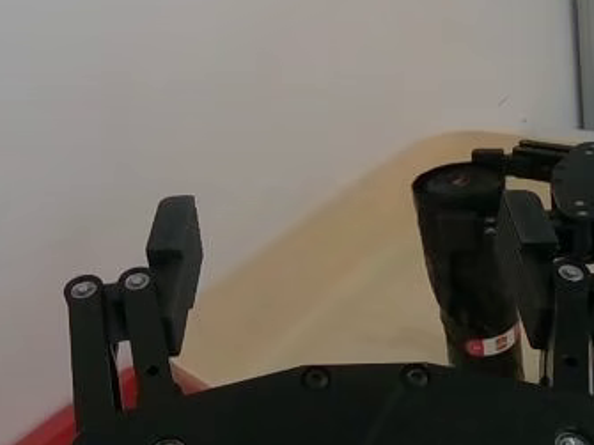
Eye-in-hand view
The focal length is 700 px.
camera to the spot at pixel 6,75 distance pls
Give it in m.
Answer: 0.348 meters
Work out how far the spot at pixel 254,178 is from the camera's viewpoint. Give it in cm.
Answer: 50.0 centimeters
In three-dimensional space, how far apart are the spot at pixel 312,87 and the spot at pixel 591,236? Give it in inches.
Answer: 9.5 inches
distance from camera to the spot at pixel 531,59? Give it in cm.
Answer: 72.4 centimeters
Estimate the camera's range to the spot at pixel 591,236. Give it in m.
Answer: 0.328 meters
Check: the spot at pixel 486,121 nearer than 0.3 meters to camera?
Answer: no
